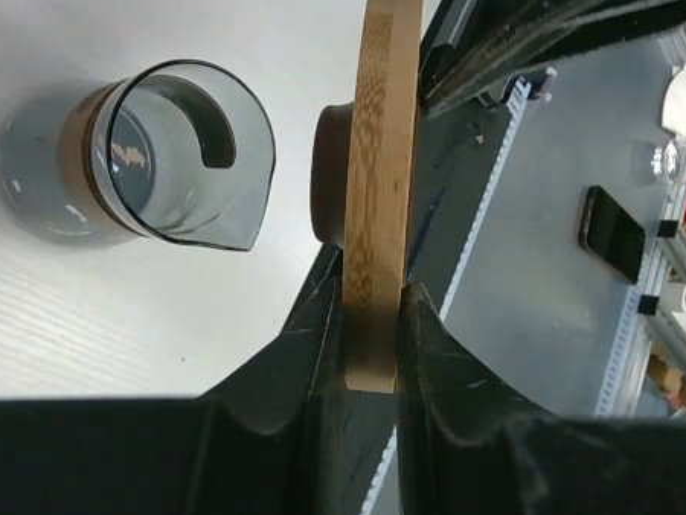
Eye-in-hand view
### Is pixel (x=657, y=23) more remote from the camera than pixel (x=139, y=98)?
no

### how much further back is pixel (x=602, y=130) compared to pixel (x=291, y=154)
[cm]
31.0 cm

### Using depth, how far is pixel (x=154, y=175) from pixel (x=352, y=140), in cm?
26.0 cm

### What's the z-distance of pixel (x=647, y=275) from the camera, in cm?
82.0 cm

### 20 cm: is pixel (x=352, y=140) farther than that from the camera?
no

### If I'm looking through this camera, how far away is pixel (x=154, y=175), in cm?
34.8 cm

